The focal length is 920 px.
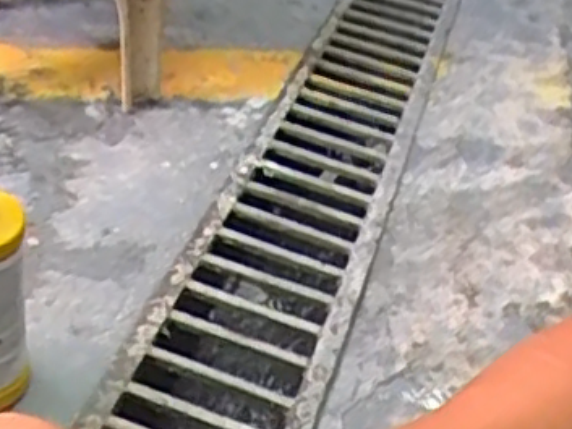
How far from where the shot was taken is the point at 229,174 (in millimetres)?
1137

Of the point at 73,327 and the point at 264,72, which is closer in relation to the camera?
the point at 73,327

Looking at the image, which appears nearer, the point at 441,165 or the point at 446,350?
the point at 446,350

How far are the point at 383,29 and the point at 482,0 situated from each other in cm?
20.9

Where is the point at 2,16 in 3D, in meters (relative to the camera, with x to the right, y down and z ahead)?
(-0.423, -0.295, 1.336)

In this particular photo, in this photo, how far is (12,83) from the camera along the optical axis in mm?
1226

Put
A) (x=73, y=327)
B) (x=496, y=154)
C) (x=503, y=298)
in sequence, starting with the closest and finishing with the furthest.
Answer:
1. (x=73, y=327)
2. (x=503, y=298)
3. (x=496, y=154)

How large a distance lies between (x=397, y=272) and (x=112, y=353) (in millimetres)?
345

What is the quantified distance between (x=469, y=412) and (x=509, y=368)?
0.147 ft

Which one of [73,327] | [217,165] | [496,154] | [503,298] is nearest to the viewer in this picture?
[73,327]

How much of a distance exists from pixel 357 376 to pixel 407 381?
5.0 cm

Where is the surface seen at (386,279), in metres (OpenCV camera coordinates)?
(0.113, 0.073, 1.049)

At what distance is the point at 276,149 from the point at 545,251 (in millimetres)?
358

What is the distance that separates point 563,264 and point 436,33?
0.576 metres

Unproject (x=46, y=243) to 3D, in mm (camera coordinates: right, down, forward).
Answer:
(-263, 32, 997)

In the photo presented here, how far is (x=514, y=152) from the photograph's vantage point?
1.273 m

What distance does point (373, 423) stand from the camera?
34.41 inches

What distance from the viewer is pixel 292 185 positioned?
3.825ft

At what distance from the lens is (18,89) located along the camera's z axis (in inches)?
48.13

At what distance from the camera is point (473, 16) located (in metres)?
1.554

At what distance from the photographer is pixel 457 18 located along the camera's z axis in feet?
5.089

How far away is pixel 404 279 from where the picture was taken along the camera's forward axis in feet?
3.452

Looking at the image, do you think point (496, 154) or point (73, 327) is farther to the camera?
point (496, 154)
